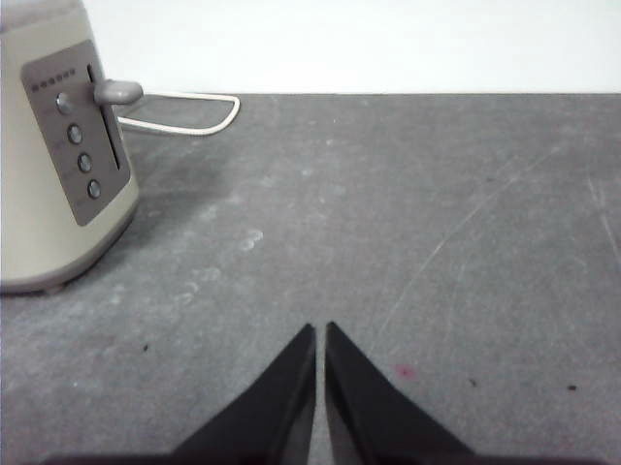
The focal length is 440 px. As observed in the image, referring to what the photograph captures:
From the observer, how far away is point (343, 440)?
3.63 inches

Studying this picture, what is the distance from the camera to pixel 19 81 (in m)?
0.250

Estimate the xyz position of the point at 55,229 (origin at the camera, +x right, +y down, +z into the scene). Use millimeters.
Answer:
(-175, -1, 293)

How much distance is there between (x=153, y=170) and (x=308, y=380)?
0.439m

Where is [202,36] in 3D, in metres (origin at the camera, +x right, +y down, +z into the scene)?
(-0.177, -0.299, 0.672)

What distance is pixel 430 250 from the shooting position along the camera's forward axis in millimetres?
351

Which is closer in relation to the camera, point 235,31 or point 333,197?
point 333,197

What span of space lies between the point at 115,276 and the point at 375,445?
31.2cm

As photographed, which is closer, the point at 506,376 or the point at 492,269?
the point at 506,376

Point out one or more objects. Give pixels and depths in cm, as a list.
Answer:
- grey lever [117, 93]: 30.9 cm

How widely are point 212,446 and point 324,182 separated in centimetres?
39.4

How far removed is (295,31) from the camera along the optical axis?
0.653 metres

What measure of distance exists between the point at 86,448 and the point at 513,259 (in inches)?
11.97

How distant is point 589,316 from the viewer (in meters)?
0.287

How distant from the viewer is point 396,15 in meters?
0.627

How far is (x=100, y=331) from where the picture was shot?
0.286 metres

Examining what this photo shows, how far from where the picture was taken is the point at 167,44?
0.684 m
